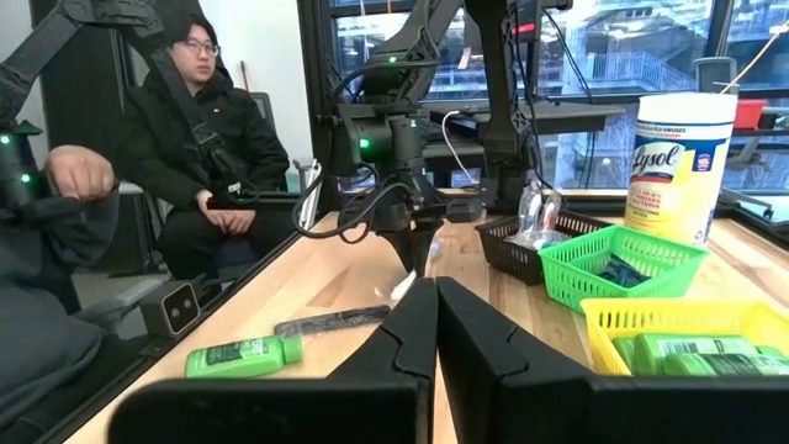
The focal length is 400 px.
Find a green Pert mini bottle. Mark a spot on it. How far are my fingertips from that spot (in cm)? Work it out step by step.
Where the fingertips would meet: at (441, 291), depth ≈ 10.9 cm
Green Pert mini bottle: at (250, 358), depth ≈ 35.9 cm
Forward = object depth - fingertip depth = 35.9 - 10.9 = 25.0 cm
Right of the fingertips ≈ -14.7 cm
Down from the fingertips ≈ 10.3 cm
Distance = √(forward² + right² + down²) = √(25.0² + (-14.7)² + 10.3²) = 30.8 cm
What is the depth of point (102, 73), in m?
1.571
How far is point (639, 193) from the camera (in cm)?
57.1
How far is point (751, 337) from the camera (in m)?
0.347
